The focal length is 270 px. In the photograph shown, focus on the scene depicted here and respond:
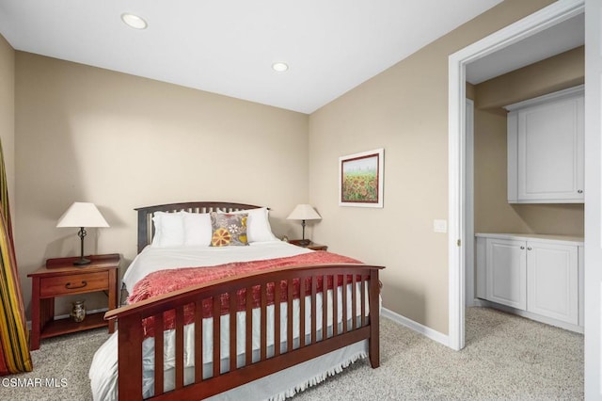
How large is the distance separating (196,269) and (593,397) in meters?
2.39

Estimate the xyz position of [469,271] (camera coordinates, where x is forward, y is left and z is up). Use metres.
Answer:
(3.25, -2.02, -0.85)

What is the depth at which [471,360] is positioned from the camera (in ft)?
6.81

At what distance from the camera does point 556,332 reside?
2.53 metres

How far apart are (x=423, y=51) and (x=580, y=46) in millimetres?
1378

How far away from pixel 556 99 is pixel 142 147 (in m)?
4.55

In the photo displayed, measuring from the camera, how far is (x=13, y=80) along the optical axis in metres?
2.55

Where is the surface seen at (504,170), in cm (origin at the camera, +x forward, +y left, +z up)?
(330, -247, 36)

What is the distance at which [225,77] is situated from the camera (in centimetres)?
313

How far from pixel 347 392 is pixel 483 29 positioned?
2.78 metres

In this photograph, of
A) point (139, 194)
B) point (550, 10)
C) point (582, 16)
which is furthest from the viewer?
point (139, 194)

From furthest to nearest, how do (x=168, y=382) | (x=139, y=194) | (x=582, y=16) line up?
(x=139, y=194)
(x=582, y=16)
(x=168, y=382)

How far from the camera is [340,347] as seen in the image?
1822 mm

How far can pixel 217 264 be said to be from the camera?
2088 mm

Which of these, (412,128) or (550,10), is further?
(412,128)

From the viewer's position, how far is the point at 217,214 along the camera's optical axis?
10.2 feet

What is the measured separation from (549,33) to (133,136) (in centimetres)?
411

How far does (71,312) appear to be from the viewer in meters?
2.73

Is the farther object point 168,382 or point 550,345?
point 550,345

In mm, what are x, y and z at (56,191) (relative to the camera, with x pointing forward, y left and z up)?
(2727, 2449, 90)

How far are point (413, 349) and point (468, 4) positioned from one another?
2.69m

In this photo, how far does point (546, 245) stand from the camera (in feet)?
8.86
